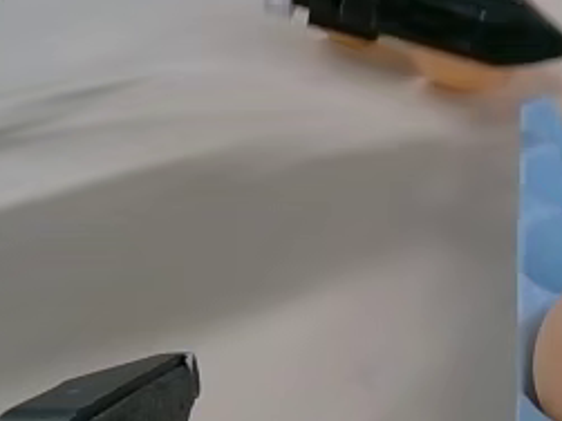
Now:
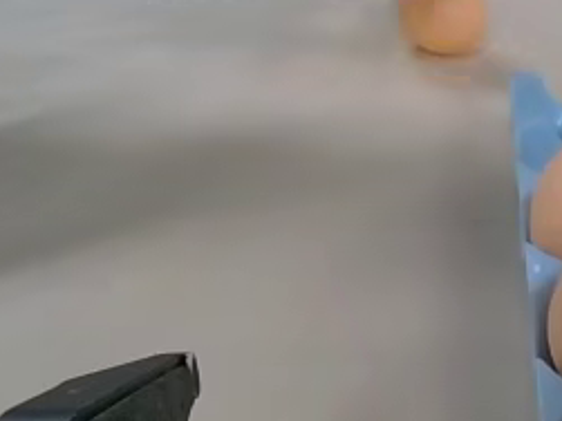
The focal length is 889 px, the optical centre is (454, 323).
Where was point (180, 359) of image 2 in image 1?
on the gripper
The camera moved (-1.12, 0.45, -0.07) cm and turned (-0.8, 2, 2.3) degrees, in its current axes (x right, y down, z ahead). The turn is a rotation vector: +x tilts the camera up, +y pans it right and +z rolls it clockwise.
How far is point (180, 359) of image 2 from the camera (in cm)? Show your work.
Same point in image 1: it moves with the camera, so can't triangulate
Depth ≈ 10.5 cm
